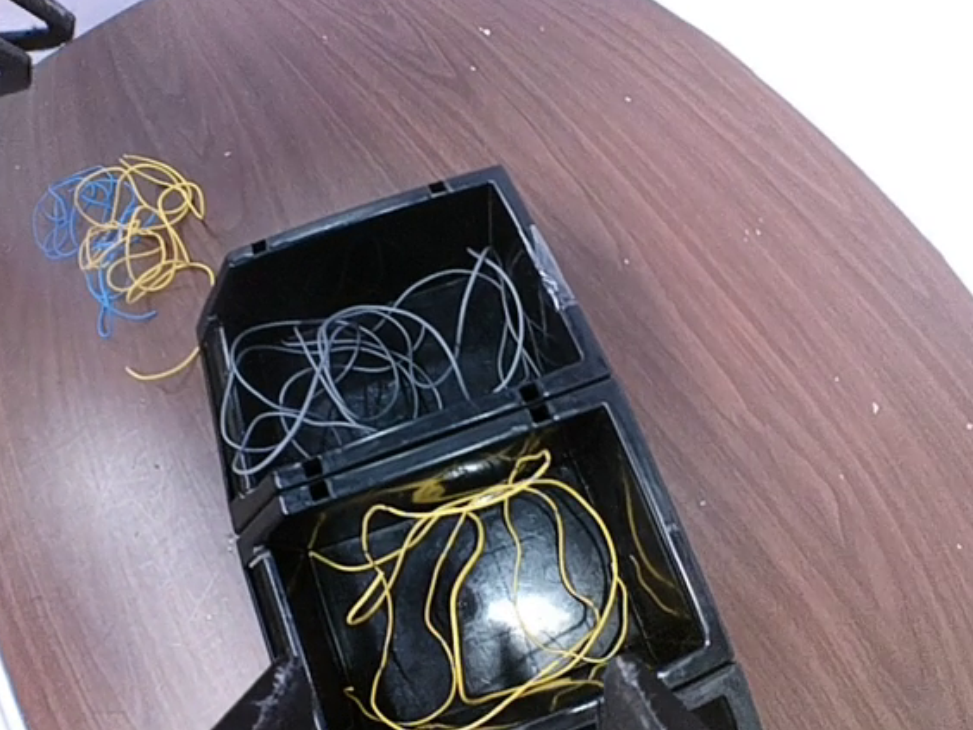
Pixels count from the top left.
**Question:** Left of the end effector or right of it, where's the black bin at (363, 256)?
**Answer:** For the black bin at (363, 256), it's left.

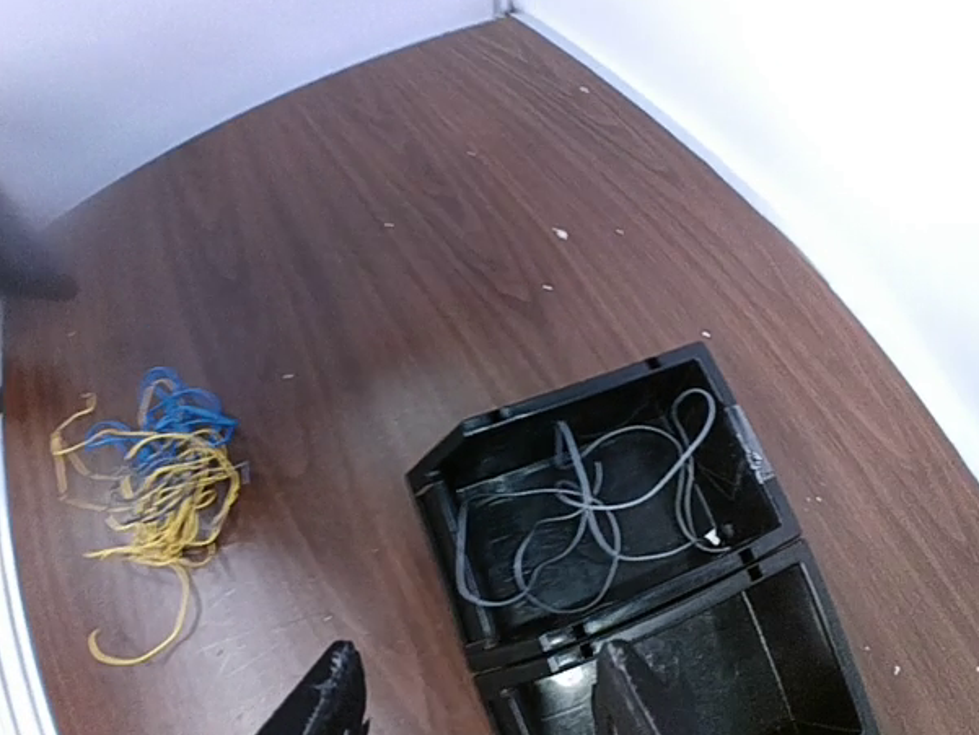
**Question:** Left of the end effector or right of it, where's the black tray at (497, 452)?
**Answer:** For the black tray at (497, 452), it's right.

